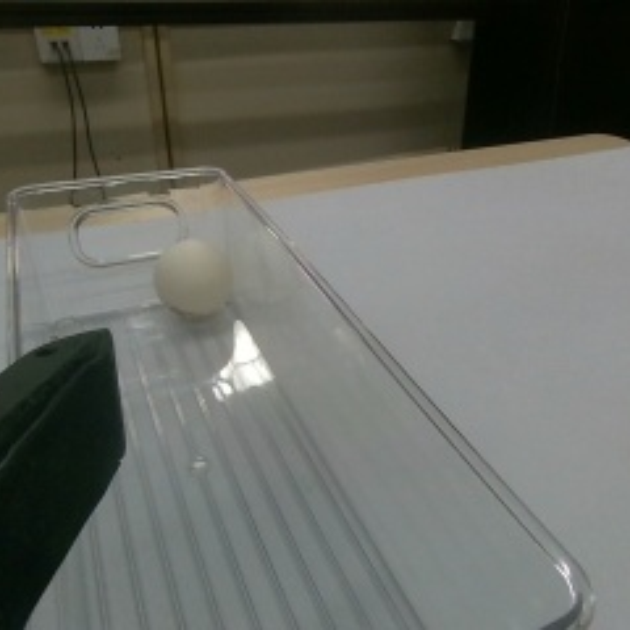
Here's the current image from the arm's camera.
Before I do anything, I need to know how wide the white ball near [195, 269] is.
About 3.8 centimetres across.

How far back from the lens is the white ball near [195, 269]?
It's 28.9 centimetres away.

